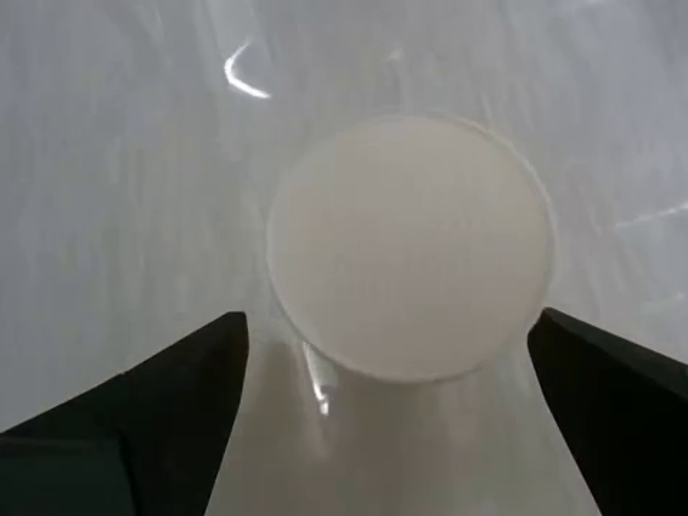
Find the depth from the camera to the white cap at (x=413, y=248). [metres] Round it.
0.08 m
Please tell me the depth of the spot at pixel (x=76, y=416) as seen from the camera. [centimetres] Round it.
6 cm
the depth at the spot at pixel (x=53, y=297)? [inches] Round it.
6 in
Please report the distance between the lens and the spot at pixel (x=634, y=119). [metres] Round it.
0.15 m
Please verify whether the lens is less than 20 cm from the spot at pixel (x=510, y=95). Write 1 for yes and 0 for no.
1
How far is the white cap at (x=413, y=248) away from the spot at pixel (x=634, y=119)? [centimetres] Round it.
12 cm
